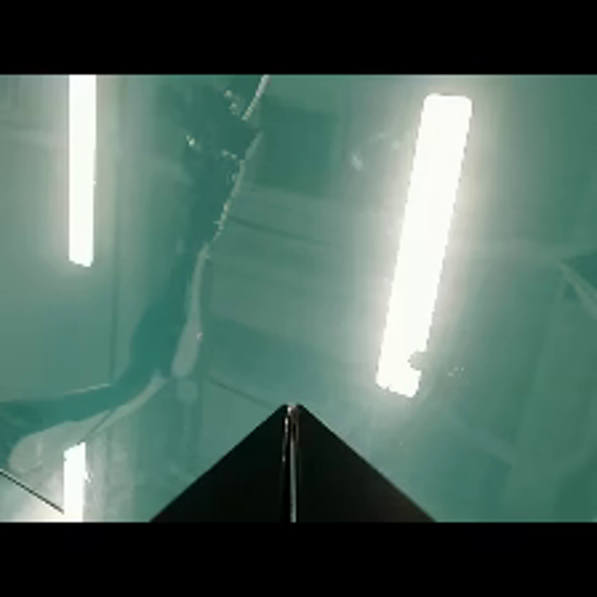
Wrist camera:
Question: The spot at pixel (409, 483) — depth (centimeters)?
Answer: Around 34.2 cm

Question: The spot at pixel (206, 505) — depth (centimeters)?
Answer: Around 10.9 cm

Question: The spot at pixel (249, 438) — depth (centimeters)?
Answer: Around 14.3 cm

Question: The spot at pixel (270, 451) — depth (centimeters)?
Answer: Around 13.4 cm

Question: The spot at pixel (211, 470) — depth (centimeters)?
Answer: Around 12.4 cm

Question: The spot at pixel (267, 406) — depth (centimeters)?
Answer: Around 38.4 cm

